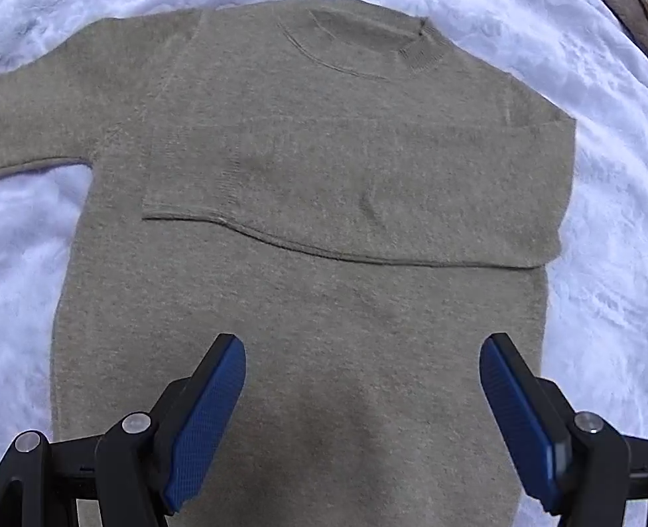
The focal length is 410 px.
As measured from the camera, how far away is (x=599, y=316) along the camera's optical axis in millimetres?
338

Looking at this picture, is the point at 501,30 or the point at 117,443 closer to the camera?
the point at 117,443

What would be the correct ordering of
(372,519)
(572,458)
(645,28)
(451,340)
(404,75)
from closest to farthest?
(572,458), (372,519), (451,340), (404,75), (645,28)

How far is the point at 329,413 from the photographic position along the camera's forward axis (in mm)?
283

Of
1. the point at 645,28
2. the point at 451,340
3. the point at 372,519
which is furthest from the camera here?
the point at 645,28

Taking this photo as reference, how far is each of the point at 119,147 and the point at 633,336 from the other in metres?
0.534

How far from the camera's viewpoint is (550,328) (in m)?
0.326

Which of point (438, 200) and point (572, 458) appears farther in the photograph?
point (438, 200)

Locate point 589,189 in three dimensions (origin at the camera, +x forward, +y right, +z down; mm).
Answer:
(358, 278, -75)

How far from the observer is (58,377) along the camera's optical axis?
0.257 m

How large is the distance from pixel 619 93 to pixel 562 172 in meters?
0.195

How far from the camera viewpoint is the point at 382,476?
27.6 cm

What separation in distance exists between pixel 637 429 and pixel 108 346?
51.2cm

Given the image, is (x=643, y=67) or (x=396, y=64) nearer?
(x=396, y=64)

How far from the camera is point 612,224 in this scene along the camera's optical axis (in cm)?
35.7

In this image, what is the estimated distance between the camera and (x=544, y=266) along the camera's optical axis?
1.103 feet

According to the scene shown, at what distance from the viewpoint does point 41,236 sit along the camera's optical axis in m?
0.282

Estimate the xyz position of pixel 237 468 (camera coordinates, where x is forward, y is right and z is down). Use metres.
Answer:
(0.262, -0.064, 0.146)

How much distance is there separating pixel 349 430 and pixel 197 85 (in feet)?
1.007

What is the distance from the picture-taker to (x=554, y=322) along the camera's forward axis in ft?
1.075

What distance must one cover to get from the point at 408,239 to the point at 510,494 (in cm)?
23.9

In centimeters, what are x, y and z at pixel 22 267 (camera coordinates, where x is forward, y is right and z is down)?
(27.4, -25.4, 0.8)

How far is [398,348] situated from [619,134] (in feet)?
1.213
